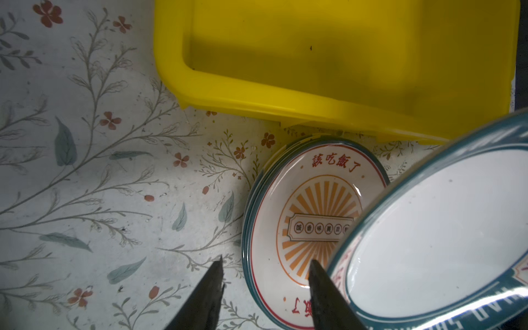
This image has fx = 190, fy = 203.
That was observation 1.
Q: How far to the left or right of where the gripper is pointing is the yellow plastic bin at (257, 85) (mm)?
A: left 2
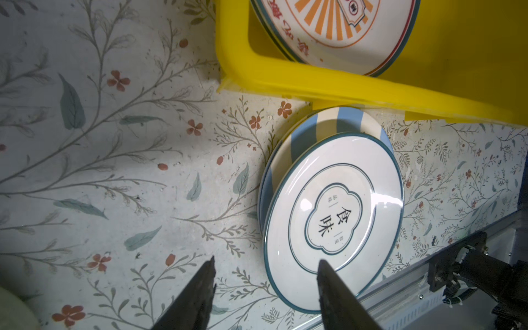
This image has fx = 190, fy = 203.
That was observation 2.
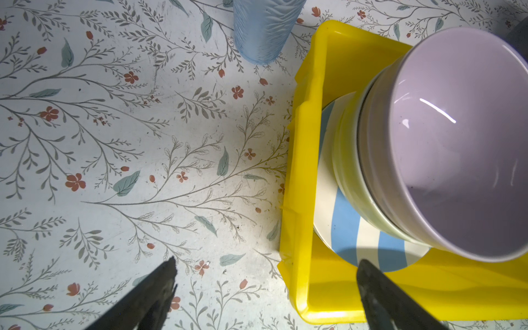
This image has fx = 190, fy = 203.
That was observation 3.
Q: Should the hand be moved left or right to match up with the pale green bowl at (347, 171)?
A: right
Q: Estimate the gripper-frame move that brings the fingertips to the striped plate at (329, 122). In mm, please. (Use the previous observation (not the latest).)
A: right 75; up 34; forward 143
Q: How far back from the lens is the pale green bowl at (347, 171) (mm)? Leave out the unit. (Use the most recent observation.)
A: 153
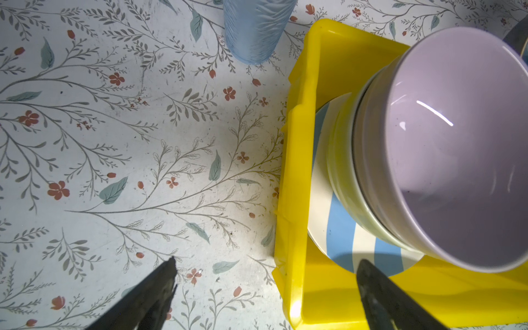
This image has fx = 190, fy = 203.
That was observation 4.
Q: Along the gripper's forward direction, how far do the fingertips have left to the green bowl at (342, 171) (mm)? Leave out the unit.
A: 67
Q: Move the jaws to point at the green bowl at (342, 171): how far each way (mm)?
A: right 64; up 18
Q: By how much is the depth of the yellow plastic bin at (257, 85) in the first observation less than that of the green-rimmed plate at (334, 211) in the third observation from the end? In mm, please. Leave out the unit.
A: 123
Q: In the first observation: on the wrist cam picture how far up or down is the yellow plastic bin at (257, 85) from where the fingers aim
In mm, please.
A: up 78
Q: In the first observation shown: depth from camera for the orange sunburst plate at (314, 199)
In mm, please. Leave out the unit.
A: 212
